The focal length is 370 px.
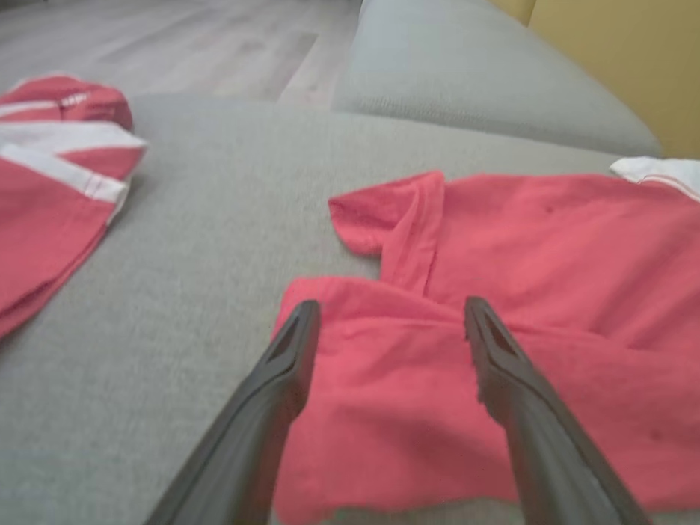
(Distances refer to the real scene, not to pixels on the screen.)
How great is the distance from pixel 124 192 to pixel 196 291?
0.283ft

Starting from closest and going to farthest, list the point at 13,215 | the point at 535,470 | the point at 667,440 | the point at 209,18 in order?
the point at 535,470 < the point at 667,440 < the point at 13,215 < the point at 209,18

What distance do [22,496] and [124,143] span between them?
19.6cm

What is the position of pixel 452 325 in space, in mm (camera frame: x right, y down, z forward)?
(44, 27, 152)

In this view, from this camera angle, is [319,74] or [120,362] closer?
[120,362]

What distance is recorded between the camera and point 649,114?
0.648m

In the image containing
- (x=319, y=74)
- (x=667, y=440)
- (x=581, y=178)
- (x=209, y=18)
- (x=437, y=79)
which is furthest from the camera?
(x=209, y=18)

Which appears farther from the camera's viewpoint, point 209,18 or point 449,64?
point 209,18

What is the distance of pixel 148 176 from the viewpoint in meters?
0.269

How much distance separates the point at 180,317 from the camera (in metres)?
0.182

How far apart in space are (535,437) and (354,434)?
0.080 metres

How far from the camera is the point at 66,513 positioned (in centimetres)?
12.9

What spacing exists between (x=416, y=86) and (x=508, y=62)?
0.233m

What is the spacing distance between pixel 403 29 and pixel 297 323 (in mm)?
884

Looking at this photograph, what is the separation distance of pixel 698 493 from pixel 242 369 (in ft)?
0.655

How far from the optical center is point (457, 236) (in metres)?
0.205

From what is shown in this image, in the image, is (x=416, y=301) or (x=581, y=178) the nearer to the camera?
(x=416, y=301)

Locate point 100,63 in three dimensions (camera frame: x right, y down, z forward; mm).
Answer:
(-941, -754, 1472)

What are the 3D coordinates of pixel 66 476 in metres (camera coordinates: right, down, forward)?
(-0.103, 0.078, 0.136)

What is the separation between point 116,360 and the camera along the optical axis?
0.546 feet

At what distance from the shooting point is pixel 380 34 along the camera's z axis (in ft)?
2.582

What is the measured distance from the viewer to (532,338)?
0.154 m

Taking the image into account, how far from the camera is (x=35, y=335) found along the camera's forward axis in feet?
0.568
